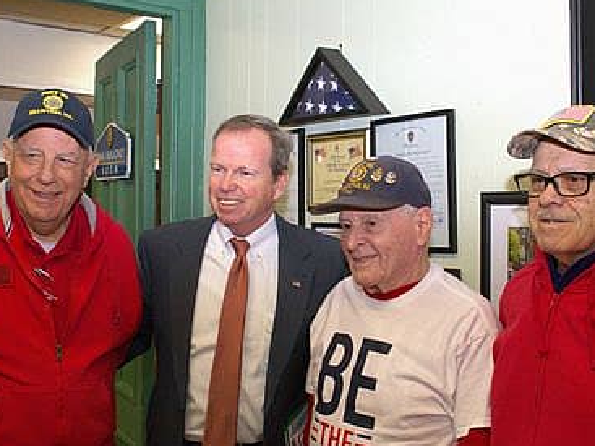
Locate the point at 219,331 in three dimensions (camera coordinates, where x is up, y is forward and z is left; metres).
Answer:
(-0.26, 1.96, 0.19)

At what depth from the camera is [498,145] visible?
2023 mm

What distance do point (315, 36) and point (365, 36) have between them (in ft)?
0.85

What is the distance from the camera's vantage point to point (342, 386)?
1714 millimetres

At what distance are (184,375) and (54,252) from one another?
1.40 feet

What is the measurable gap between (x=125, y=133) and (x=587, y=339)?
2.38 m

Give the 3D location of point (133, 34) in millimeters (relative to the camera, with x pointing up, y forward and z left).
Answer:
(739, 3192, 644)

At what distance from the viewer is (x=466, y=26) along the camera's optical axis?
2.12 meters

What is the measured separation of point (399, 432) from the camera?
161cm

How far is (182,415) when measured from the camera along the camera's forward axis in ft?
6.43

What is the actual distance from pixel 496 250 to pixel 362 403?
1.86 feet

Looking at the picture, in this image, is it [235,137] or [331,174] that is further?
[331,174]

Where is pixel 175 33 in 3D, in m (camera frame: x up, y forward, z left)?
(0.75, 3.20, 0.48)

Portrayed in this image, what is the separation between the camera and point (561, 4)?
188 centimetres

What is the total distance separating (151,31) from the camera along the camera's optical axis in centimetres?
306

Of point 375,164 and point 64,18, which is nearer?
point 375,164

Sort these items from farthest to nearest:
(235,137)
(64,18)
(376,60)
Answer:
(64,18), (376,60), (235,137)

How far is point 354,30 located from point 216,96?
850mm

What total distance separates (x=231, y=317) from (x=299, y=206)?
0.82 m

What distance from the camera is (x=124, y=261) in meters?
2.08

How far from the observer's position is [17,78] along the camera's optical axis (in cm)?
508

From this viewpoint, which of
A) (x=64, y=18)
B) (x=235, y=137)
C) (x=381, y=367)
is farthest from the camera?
(x=64, y=18)
